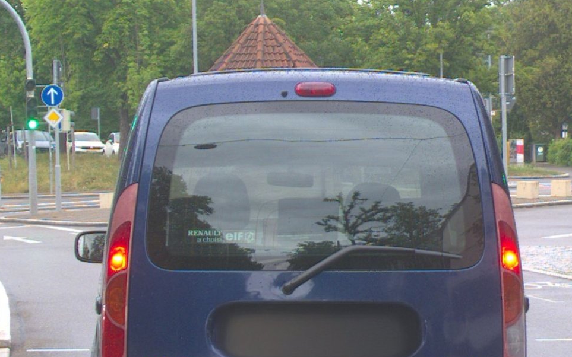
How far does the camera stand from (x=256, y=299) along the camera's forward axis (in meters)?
7.00

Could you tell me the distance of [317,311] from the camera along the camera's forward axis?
697cm

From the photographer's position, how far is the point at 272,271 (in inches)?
276

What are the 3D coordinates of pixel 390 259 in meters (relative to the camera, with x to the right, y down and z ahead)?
(0.36, 0.28, 7.04)

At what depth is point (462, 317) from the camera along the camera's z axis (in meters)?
7.05

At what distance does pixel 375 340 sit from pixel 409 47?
70513 mm

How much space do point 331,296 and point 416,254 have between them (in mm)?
389

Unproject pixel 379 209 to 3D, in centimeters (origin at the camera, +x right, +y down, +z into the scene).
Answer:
(33, 11, 716)

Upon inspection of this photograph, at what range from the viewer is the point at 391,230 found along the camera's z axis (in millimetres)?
7105

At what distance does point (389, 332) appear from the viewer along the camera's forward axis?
23.1 feet

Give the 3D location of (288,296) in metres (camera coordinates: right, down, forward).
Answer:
(0.01, 0.40, 6.95)

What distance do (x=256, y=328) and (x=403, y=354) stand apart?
0.52 meters

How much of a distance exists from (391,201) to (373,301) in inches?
13.9

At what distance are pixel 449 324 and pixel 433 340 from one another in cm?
13

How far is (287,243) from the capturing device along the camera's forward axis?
278 inches

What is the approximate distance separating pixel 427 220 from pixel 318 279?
0.59 m

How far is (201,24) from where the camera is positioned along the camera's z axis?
79662 mm

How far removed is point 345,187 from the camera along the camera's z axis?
708 cm
